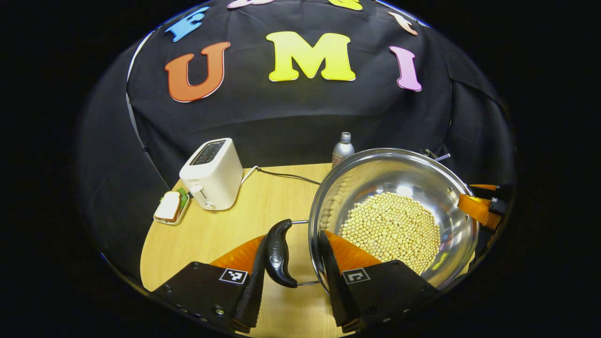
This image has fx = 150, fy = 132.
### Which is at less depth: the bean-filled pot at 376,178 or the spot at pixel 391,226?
spot at pixel 391,226

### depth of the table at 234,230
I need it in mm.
339

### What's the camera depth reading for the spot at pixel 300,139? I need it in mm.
625

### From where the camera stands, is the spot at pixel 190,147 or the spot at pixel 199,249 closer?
spot at pixel 199,249

